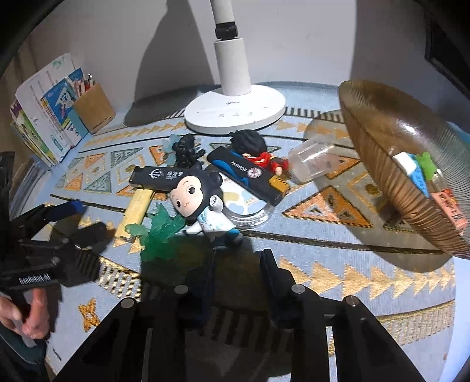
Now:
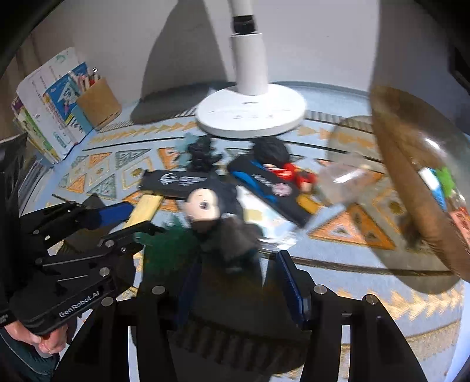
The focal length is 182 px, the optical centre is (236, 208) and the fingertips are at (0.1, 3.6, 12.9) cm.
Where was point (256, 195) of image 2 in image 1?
[233, 179]
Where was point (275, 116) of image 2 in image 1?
[255, 113]
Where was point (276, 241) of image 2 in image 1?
[251, 218]
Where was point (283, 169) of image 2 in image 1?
[260, 157]
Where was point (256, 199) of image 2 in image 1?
[233, 183]
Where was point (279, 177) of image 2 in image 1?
[255, 164]
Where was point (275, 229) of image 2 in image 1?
[250, 207]
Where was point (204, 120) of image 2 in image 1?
[191, 120]
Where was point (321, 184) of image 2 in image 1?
[293, 167]
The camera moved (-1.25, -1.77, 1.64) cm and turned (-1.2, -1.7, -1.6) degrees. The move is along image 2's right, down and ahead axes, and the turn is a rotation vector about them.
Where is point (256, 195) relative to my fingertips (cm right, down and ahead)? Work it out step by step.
In image 1: (233, 179)
Lens distortion: small
Without the rotation = (233, 179) rotated by (1.2, 1.7, 1.6) degrees = (239, 175)
Disparity in y = 175 - 195 = -20 px
Pixels from centre = 175 - 208 = -33 px
Depth = (focal length * move down - pixels from centre * move ahead) / disparity = (182 * (-1.77) - (-33) * 1.64) / (-20) = (-322.14 - (-54.12)) / (-20) = -268.02 / (-20) = 13.4 cm
Right of the camera = (x - centre x) * depth / focal length = (256 - 236) * 13.4 / 182 = 1.5 cm
Down from the camera = (y - centre y) * depth / focal length = (195 - 208) * 13.4 / 182 = -1.0 cm
Offset = (right, down, depth) - fingertips = (1.5, -1.0, 13.4) - (0.1, 3.6, 12.9) = (1.4, -4.6, 0.5) cm
If I closed now, would that point be between the fingertips? no
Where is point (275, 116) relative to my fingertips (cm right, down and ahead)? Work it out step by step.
In image 1: (255, 113)
Lens distortion: too large to triangulate
Depth: about 19.3 cm
Right of the camera: about 4.6 cm
Down from the camera: about -10.9 cm
Offset = (right, down, depth) - fingertips = (4.6, -10.9, 19.3) - (0.1, 3.6, 12.9) = (4.5, -14.5, 6.4) cm
If I closed now, would that point be between the fingertips? no
